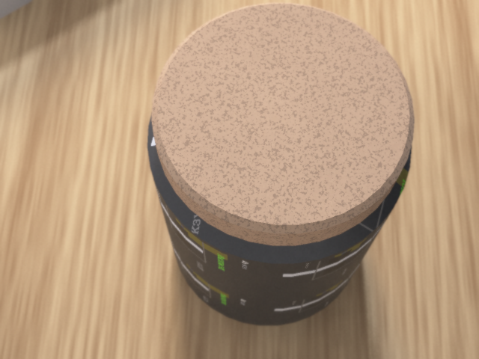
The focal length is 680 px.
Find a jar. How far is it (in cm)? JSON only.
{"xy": [278, 157], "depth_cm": 19.8}
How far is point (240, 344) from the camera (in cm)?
29.8
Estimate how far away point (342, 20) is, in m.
0.217
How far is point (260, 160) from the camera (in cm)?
19.7
